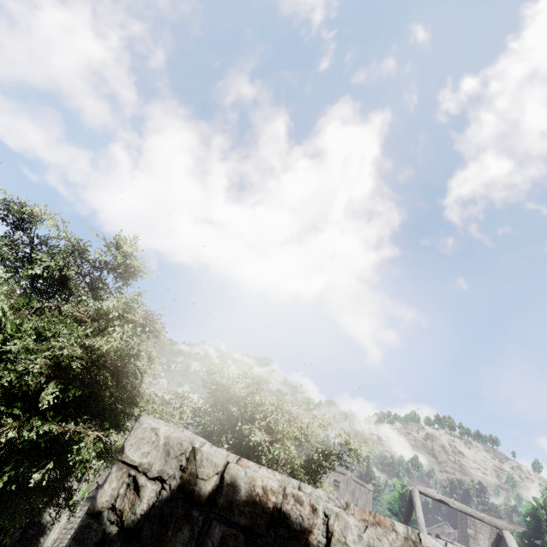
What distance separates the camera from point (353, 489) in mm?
28578

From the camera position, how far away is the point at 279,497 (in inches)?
93.5

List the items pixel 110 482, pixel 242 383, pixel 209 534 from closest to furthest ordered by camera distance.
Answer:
pixel 209 534 → pixel 110 482 → pixel 242 383

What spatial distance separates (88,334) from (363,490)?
33.8 meters

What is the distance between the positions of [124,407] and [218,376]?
5.66 metres

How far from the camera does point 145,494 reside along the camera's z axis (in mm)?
2575

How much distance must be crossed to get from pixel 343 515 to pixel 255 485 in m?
0.77

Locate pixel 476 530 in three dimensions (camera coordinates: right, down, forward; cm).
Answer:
(2457, 3141, 3297)

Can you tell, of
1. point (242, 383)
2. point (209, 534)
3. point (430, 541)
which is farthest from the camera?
point (242, 383)

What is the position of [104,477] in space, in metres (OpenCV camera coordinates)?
(-10.05, 12.23, 16.17)

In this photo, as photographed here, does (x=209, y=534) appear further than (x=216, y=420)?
No

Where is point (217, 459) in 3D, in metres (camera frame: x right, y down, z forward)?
(-0.55, 1.84, 2.66)

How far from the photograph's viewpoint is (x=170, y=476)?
8.66 ft

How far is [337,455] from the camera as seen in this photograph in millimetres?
10873

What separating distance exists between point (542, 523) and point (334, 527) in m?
30.8

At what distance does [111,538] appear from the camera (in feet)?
7.85

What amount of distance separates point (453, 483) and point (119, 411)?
286ft

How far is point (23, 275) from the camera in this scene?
6011 mm

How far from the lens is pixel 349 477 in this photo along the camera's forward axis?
27.5 metres

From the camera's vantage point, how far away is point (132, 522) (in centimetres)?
244

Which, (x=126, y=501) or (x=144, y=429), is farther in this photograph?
(x=144, y=429)

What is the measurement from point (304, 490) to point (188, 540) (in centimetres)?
105

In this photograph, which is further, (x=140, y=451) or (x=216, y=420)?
(x=216, y=420)
